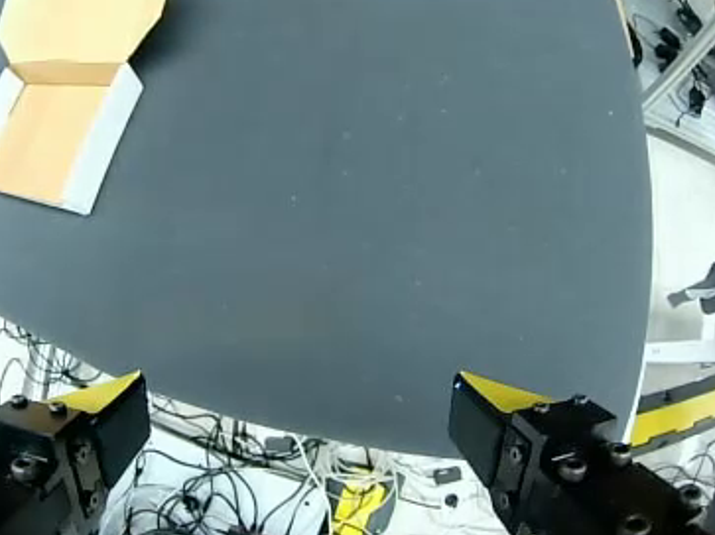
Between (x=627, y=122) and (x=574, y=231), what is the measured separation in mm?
143

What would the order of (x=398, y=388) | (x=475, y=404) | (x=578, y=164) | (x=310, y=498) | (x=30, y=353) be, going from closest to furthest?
(x=475, y=404)
(x=398, y=388)
(x=578, y=164)
(x=310, y=498)
(x=30, y=353)

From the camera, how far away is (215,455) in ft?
3.014

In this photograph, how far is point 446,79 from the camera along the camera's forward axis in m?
0.337

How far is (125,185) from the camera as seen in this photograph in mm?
320

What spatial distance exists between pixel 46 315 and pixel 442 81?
1.372 ft

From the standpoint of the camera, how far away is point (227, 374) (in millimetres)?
293

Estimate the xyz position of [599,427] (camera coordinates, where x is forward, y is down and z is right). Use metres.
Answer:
(0.070, 0.033, 0.050)

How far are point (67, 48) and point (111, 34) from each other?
61mm

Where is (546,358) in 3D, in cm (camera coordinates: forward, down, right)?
(29.5, 7.2, 14.9)

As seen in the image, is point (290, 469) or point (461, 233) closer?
point (461, 233)

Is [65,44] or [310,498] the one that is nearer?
[65,44]

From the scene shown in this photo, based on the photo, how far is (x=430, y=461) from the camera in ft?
3.187

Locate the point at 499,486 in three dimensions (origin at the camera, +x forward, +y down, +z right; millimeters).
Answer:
(84, 51, 35)

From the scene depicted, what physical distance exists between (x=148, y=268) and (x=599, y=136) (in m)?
0.418

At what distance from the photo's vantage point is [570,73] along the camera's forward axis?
34.0 cm

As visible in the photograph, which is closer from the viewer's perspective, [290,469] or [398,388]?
[398,388]

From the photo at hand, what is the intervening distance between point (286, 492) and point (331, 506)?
0.389ft

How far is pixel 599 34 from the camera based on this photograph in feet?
1.153

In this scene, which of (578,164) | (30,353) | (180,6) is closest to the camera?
(578,164)

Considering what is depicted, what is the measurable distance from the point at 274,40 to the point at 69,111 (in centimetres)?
23.1

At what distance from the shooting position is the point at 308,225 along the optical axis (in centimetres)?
31.3

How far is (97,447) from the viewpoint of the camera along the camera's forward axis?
73 millimetres
